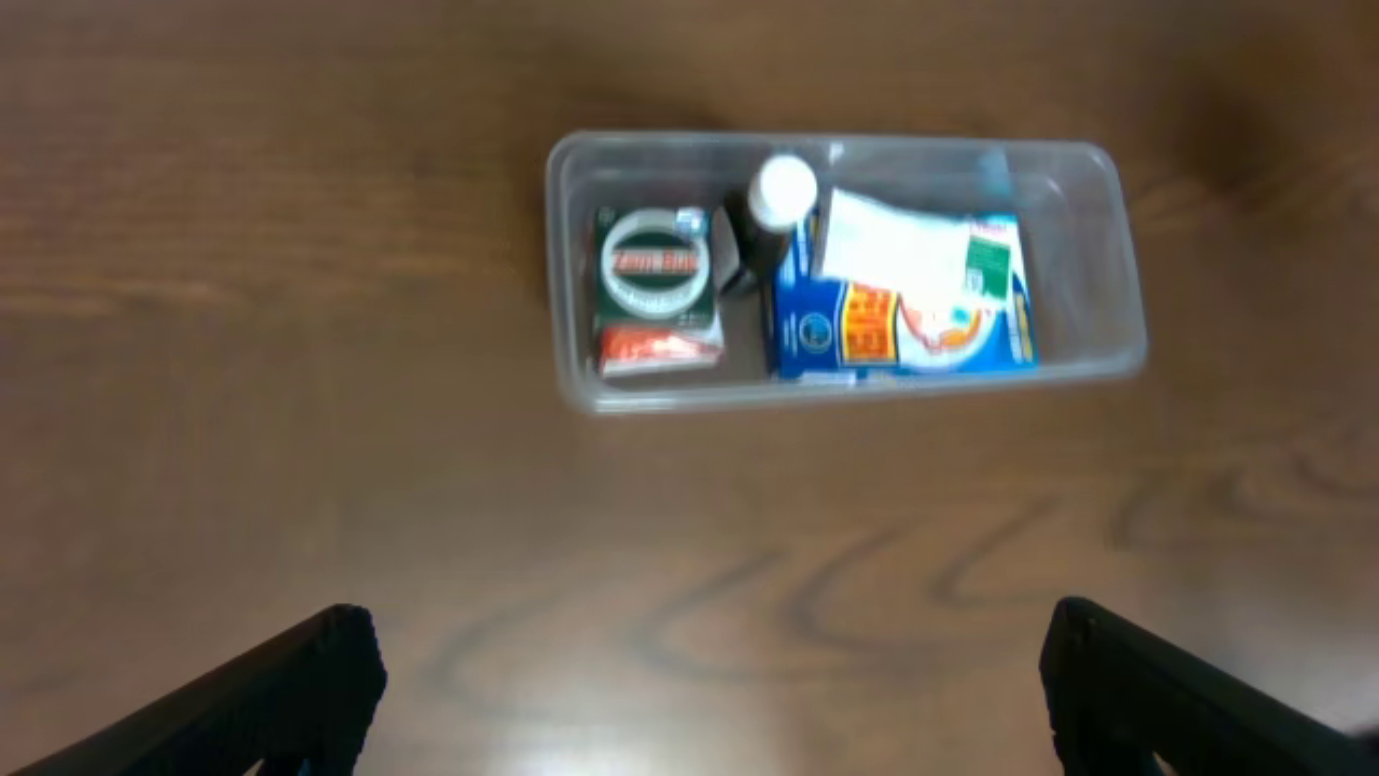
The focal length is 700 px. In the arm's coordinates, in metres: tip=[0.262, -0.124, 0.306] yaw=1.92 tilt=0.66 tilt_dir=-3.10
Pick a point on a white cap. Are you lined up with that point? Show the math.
White cap: at (783, 195)
Spot straight below the gripper: (566, 538)
Offset right in the image: about 0.090 m
Offset up in the image: about 0.165 m
Image right, in the arm's axes = (cos(yaw), sin(yaw)) = (cos(1.92), sin(1.92)) = (-0.342, 0.940)
Image up, in the arm's axes = (-sin(yaw), cos(yaw)) = (-0.940, -0.342)
Move = offset right * image right + offset up * image up = 0.090 * (-0.342, 0.940) + 0.165 * (-0.940, -0.342) = (-0.186, 0.028) m
New position = tip + move = (0.262, -0.124) + (-0.186, 0.028) = (0.076, -0.096) m
Distance to move = sqrt((-0.186)^2 + 0.028^2) = 0.188 m
Lined up (within 0.02 m)? 0.188 >= 0.02, so no
